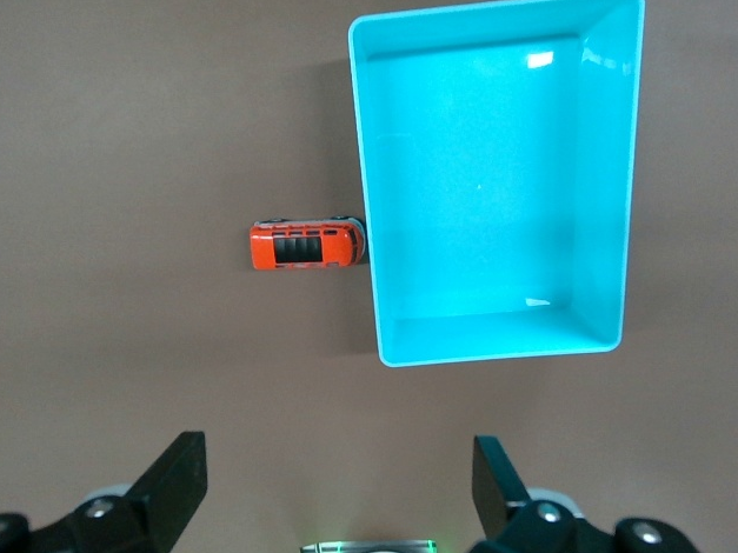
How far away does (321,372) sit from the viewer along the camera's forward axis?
57.8 cm

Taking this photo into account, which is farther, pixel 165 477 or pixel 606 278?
pixel 606 278

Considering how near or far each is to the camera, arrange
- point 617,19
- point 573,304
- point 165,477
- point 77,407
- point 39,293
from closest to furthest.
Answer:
point 165,477
point 617,19
point 573,304
point 39,293
point 77,407

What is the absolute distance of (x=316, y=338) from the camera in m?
0.566

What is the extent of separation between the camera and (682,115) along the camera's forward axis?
0.478 metres

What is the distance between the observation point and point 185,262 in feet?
1.784

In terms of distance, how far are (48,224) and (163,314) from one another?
16.6cm

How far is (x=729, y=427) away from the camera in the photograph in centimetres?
58.1

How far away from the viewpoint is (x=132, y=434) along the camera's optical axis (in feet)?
2.016

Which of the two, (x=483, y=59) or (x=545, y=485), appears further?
(x=545, y=485)

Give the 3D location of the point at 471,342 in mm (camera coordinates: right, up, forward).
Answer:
(108, -70, 479)

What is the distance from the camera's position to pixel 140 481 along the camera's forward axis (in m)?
0.118

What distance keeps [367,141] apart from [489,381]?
332 millimetres

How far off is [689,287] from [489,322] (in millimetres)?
244

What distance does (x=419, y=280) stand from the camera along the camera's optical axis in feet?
1.773

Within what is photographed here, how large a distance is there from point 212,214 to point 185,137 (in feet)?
0.291

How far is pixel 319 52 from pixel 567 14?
0.783 ft

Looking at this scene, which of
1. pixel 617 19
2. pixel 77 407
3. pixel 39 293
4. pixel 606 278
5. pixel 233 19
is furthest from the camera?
pixel 77 407

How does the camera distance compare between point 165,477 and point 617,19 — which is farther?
point 617,19

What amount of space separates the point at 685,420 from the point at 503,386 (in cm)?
24.5

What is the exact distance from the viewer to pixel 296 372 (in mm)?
580

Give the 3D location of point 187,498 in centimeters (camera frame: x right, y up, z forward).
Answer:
(-5.4, -6.6, 13.5)

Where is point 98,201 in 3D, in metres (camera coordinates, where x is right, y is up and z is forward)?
(-0.313, 0.086, 0.526)
